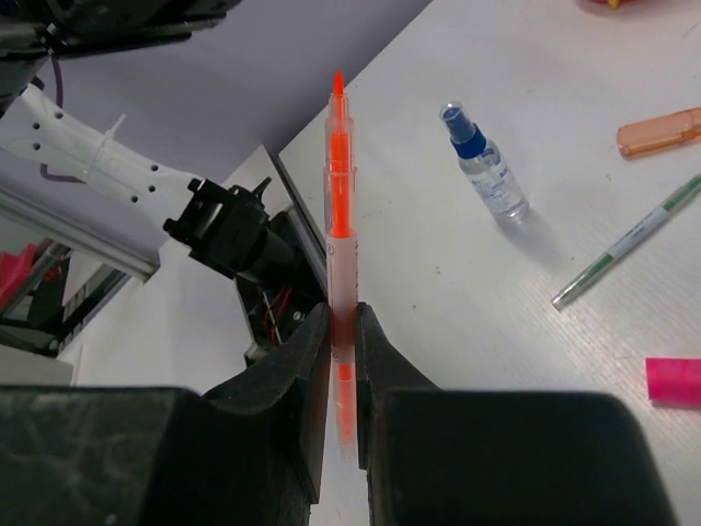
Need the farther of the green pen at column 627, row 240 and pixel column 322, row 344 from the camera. green pen at column 627, row 240
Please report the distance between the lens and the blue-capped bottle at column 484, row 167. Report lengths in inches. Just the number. 12.7
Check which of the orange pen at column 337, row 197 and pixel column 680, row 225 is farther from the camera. pixel column 680, row 225
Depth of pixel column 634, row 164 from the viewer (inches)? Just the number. 13.3
